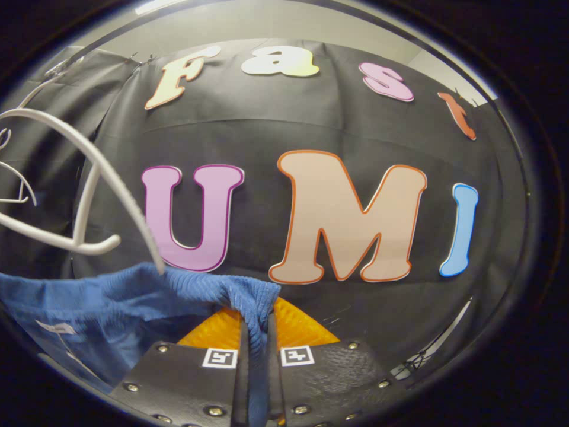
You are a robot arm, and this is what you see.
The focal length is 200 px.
### Given the point at (246, 289) and the point at (356, 341), return the one farther from the camera.
A: the point at (246, 289) B: the point at (356, 341)
A: the point at (246, 289)

### What's the distance from my viewpoint to the point at (332, 118)?
A: 586 mm B: 255 mm C: 890 mm D: 387 mm
D: 387 mm

### Checking: how far is the point at (141, 165) from my camera right now?
A: 56 mm B: 107 mm C: 205 mm D: 391 mm
D: 391 mm

